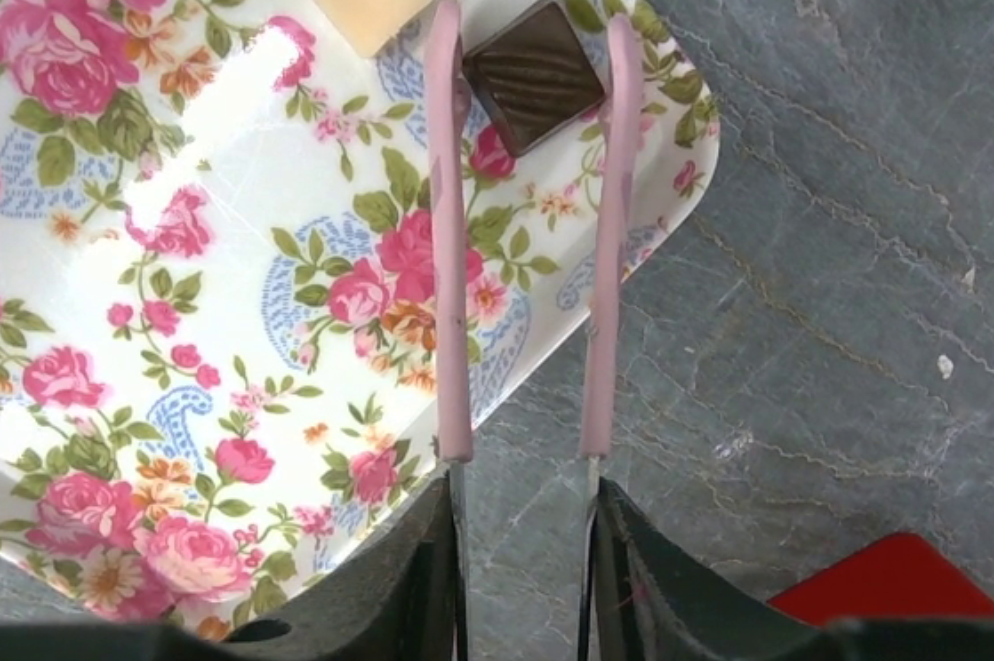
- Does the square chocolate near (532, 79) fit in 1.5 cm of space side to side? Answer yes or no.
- No.
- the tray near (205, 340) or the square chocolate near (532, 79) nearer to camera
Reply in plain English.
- The square chocolate is nearer.
